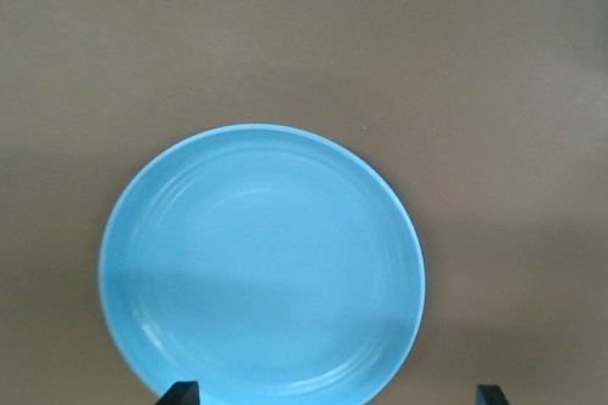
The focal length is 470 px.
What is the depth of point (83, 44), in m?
0.28
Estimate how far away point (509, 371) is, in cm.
32.5
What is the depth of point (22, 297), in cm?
30.7
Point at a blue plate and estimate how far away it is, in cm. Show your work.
Location: (262, 295)
Edges: (122, 195), (403, 361)
Span in the image = sqrt((403 - 122)^2 + (361 - 195)^2) = 326 px
Real span ≈ 20.1 cm
Distance = focal length * real span / span in the image = 470 * 20.1 / 326 = 29.0 cm
